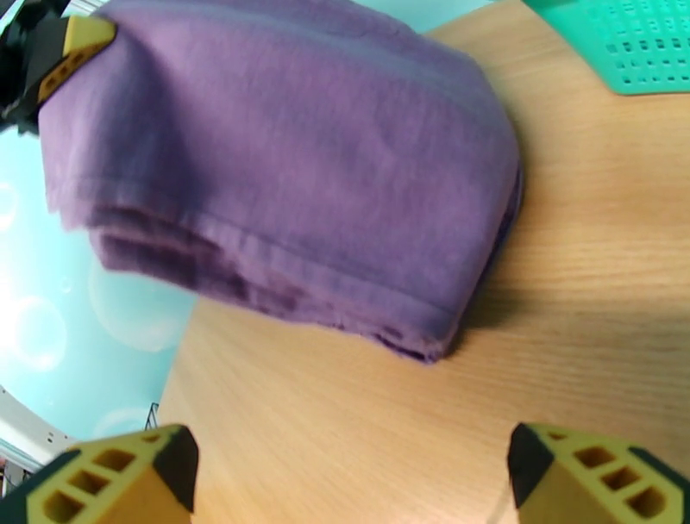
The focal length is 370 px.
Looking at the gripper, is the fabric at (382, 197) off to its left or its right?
right
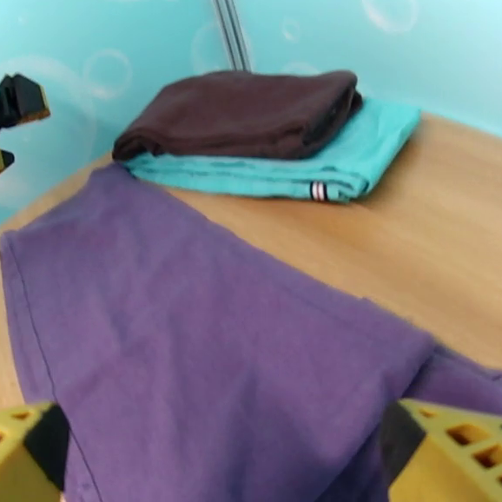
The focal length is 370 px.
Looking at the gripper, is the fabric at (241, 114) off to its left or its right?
right
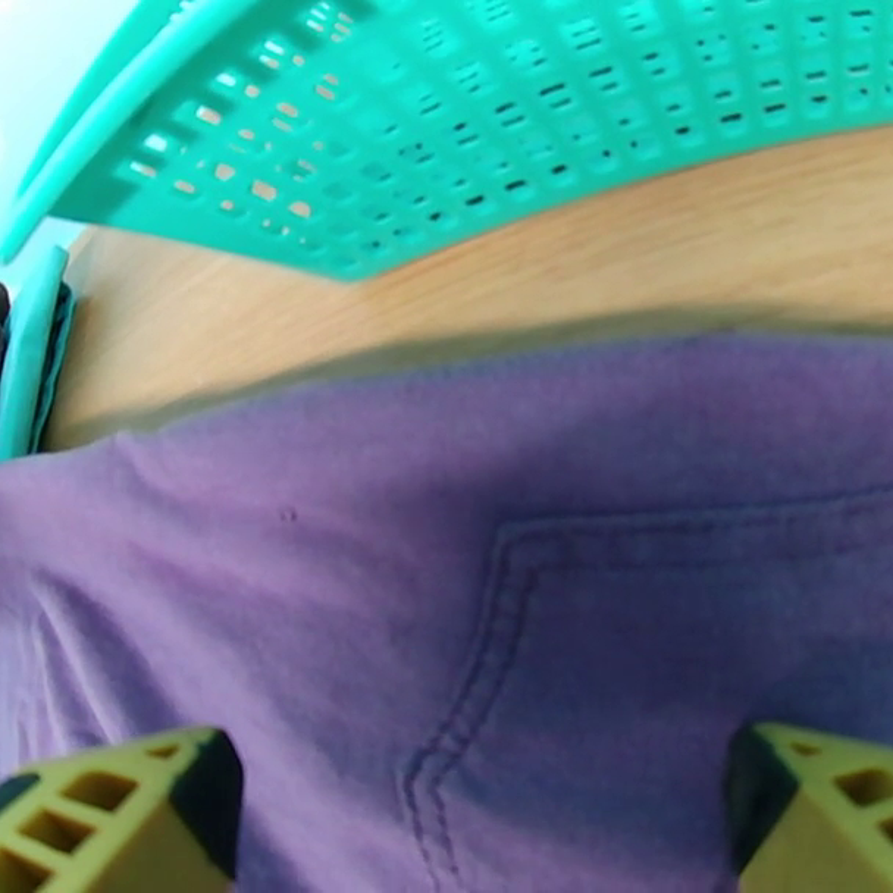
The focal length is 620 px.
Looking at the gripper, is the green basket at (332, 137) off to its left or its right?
left
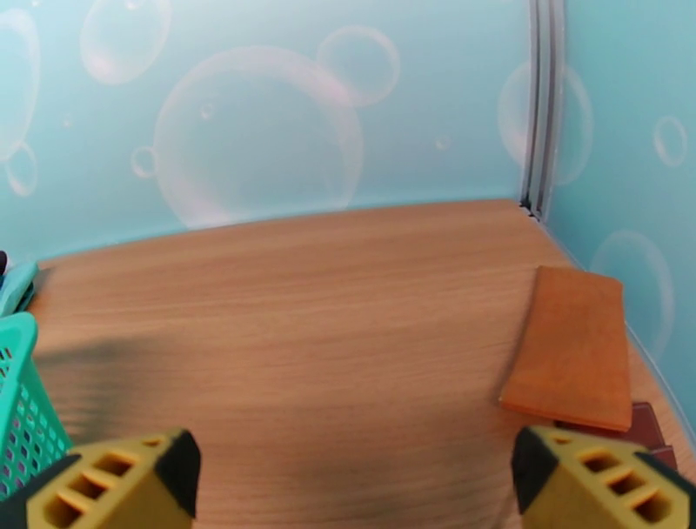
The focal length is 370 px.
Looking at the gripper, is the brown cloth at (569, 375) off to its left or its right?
right
